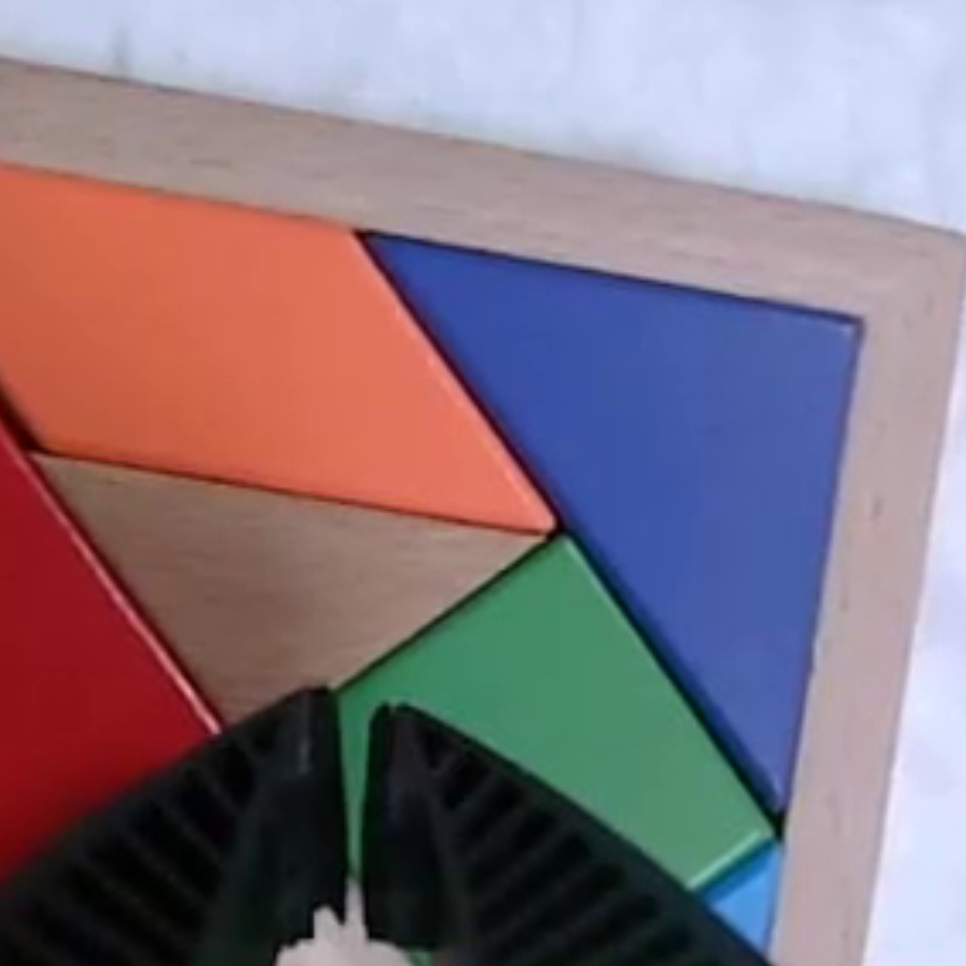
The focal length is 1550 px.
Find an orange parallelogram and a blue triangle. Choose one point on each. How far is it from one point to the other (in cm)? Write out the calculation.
Orange parallelogram: pixel (168, 332), depth ≈ 14.3 cm
Blue triangle: pixel (680, 452), depth ≈ 14.4 cm
Difference across the image ≈ 4.9 cm
Depth difference = 14.4 - 14.3 = 0.1 cm
Total distance = sqrt(difference across the image^2 + depth difference^2) = sqrt(4.9^2 + 0.1^2) = 4.9 cm
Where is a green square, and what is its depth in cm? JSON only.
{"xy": [561, 725], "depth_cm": 14.3}
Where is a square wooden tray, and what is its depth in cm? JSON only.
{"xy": [885, 609], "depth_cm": 14.4}
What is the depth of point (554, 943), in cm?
10.1
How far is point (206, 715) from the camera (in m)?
0.143
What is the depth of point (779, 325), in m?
0.144
